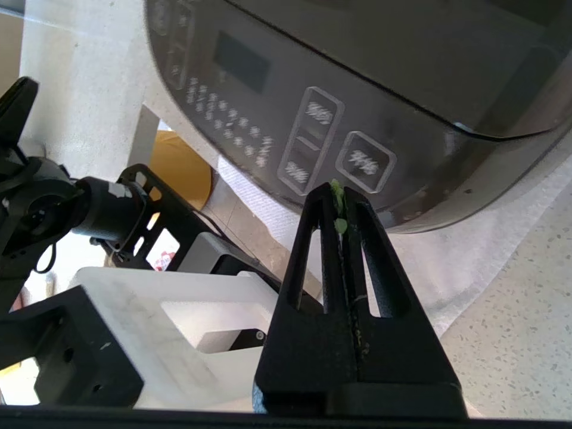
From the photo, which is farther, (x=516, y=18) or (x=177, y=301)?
(x=177, y=301)

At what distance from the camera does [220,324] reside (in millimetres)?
376

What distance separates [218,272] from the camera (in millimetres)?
493

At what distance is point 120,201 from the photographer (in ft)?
1.810

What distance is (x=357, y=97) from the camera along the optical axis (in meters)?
0.147

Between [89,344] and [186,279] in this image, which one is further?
[186,279]

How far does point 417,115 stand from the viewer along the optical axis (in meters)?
0.133

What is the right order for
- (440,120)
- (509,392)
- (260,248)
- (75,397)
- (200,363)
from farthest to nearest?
(260,248) → (509,392) → (200,363) → (75,397) → (440,120)

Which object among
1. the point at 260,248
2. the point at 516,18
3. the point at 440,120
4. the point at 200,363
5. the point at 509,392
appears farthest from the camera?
the point at 260,248

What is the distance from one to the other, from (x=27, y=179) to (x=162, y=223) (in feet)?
0.577

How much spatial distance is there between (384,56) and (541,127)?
59 millimetres

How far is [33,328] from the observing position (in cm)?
24.1

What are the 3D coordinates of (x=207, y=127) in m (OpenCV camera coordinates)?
(-0.044, -0.048, 0.217)

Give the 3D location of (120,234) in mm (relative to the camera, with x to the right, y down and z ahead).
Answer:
(-240, 29, 569)

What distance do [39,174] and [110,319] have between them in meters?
0.296

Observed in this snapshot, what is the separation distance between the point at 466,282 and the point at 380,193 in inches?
8.29

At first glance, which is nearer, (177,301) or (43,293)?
(177,301)

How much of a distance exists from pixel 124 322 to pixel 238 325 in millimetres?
165

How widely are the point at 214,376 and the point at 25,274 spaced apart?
0.364m

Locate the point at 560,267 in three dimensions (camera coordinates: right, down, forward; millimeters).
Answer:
(203, 39, 274)

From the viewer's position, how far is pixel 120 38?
64.6cm

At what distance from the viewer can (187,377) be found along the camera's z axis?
239 mm

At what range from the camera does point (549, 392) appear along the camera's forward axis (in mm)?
286
